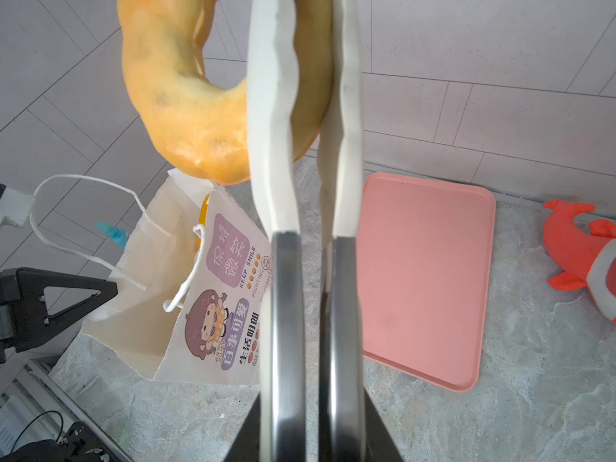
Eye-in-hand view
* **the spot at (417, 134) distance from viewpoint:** 0.55m
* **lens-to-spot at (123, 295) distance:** 0.31m
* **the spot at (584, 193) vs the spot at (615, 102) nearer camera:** The spot at (615, 102)
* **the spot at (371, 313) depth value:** 0.47m
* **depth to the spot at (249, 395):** 0.45m
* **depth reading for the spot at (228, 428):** 0.44m
